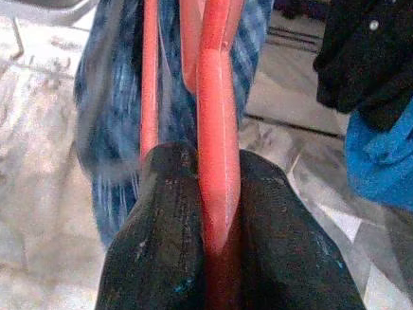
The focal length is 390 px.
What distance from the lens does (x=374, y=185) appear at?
103.1 cm

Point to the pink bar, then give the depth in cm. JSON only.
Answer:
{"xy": [218, 55], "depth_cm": 8.3}

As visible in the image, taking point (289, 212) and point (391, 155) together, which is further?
point (391, 155)

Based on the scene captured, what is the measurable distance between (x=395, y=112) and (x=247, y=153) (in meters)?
0.897

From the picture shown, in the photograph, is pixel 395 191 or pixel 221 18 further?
pixel 395 191

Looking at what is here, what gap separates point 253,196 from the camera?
7.0 centimetres

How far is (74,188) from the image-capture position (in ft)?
3.435

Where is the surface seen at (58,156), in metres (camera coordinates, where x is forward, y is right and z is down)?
(1.116, -0.436, 0.005)

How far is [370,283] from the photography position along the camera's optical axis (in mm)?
1045

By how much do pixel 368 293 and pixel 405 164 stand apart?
13.64 inches

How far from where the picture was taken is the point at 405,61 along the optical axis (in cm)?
77.7

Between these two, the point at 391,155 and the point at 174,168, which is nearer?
the point at 174,168

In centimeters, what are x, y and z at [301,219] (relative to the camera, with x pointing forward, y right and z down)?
(6.6, 1.6, 1.1)

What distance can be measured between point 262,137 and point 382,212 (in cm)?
45.2

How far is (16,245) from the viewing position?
2.944 feet

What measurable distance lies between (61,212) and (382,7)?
873 mm

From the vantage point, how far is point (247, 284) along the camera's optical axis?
0.207ft

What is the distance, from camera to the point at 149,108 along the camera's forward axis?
135 mm
